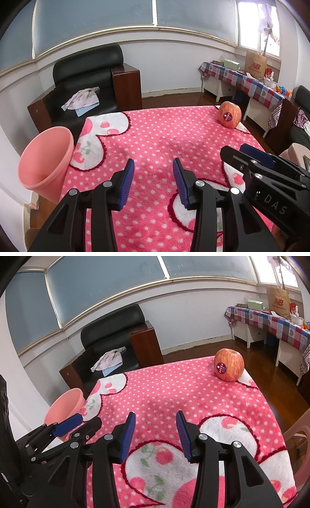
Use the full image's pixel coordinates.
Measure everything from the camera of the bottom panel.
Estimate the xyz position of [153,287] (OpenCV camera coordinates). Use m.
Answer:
(-0.020, -1.132, 1.063)

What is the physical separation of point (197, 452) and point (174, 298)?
1587 mm

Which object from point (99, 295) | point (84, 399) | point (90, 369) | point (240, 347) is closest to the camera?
point (84, 399)

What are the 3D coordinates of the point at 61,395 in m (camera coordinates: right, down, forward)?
(-0.423, 0.056, 0.413)

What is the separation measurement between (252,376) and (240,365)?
97.5 centimetres

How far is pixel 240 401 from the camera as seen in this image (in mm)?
199

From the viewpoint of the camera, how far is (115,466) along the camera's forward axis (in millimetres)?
172

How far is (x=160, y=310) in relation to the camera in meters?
1.282

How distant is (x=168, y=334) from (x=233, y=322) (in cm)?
99.7

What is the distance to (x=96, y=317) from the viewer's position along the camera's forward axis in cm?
121.0

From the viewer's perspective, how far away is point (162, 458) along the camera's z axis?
17.1 cm

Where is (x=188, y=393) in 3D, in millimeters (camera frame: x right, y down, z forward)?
(77, 22, 273)

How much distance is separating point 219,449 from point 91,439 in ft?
0.919

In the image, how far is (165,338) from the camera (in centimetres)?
152.3

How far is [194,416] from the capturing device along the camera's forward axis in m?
0.221

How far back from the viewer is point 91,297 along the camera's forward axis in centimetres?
106.7

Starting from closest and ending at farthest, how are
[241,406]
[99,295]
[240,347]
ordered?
[241,406] < [99,295] < [240,347]

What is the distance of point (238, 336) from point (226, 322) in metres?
0.270

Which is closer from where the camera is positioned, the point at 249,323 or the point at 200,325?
the point at 249,323

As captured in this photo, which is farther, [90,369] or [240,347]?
[240,347]

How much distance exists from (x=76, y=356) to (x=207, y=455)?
1.349 m

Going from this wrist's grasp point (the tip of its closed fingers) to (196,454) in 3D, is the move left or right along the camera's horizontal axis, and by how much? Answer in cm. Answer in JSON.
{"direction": "right", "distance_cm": 2.6}

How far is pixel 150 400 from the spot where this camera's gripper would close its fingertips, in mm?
164

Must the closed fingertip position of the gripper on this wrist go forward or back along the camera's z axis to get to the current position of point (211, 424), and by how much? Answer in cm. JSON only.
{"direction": "forward", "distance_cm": 6.2}

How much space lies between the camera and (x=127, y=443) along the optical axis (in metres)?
0.085

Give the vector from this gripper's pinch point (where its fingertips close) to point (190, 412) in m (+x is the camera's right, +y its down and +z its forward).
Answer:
(0.070, 0.022, 0.102)

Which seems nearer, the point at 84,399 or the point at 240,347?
the point at 84,399
